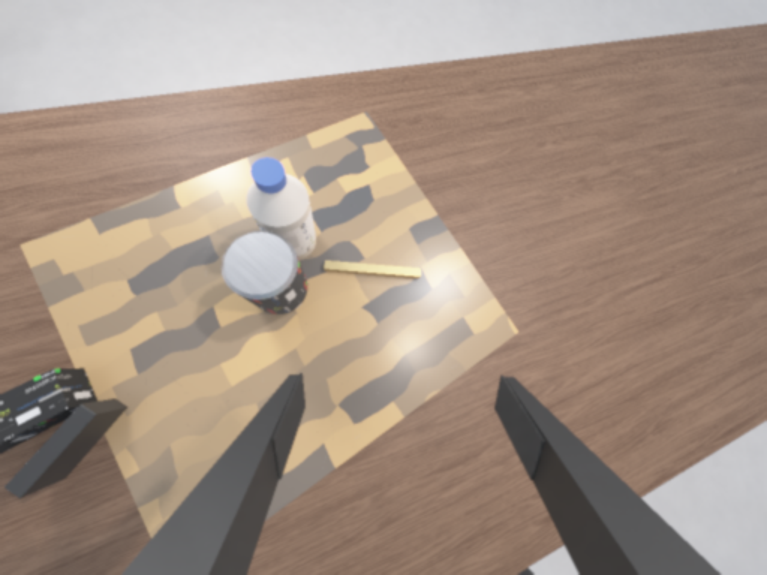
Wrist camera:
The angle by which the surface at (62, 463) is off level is 89 degrees.
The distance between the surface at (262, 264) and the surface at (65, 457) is 10.9 inches.
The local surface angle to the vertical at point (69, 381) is 0 degrees.
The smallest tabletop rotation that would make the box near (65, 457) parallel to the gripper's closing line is 58 degrees.
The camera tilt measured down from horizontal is 73 degrees.
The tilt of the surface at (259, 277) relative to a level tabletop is 0 degrees.
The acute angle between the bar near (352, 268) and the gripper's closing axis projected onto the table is 1 degree.
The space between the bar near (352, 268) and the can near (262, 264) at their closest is 1.1 inches.
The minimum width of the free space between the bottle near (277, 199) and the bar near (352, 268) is 1.0 inches.
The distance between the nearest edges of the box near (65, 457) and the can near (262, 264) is 7.1 inches.
